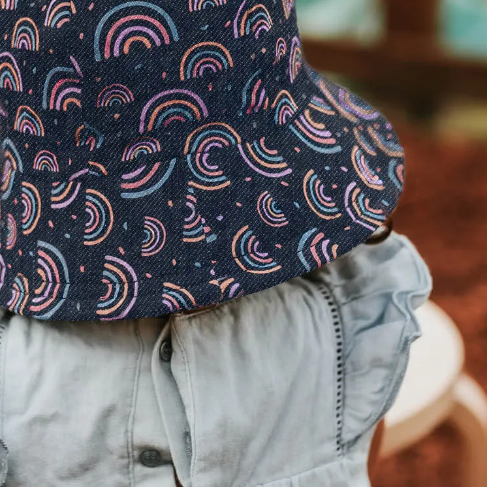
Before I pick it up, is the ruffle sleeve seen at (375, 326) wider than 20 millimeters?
Yes.
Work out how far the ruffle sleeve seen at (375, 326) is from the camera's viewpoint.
Approx. 890 millimeters.
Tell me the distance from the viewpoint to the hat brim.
Approx. 821 millimeters.
